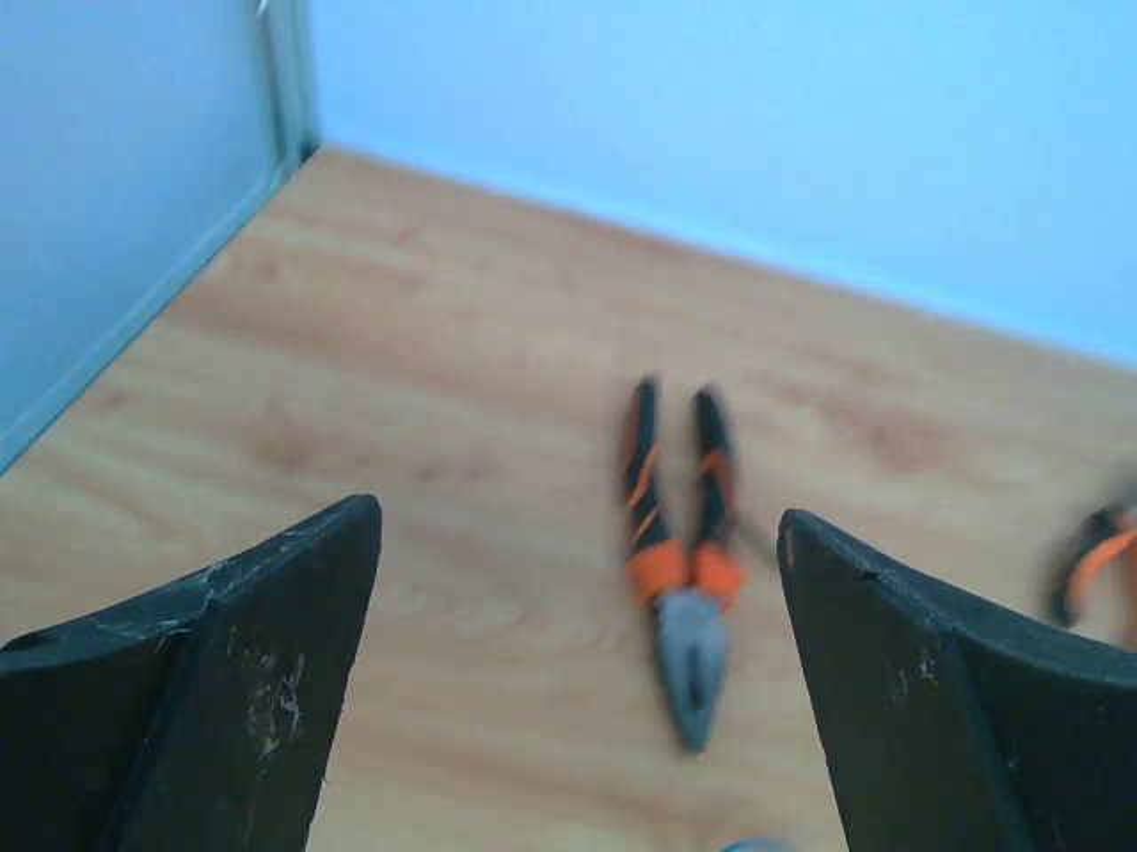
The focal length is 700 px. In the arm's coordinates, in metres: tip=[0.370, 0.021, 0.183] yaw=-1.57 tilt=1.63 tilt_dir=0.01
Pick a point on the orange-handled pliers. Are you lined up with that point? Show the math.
Orange-handled pliers: at (688, 590)
Going straight down, the gripper lands at: (512, 766)
Offset right in the image: about 0.073 m
Offset up in the image: about 0.077 m
Image right, in the arm's axes = (cos(yaw), sin(yaw)) = (cos(-1.57), sin(-1.57)) = (0.001, -1.000)
Image up, in the arm's axes = (-sin(yaw), cos(yaw)) = (1.000, 0.001)
Move = offset right * image right + offset up * image up = 0.073 * (0.001, -1.000) + 0.077 * (1.000, 0.001) = (0.077, -0.073) m
Goal = tip + move = (0.370, 0.021) + (0.077, -0.073) = (0.447, -0.052) m
Distance to move = sqrt(0.077^2 + (-0.073)^2) = 0.106 m
Lined up (within 0.02 m)? 0.106 >= 0.02, so no
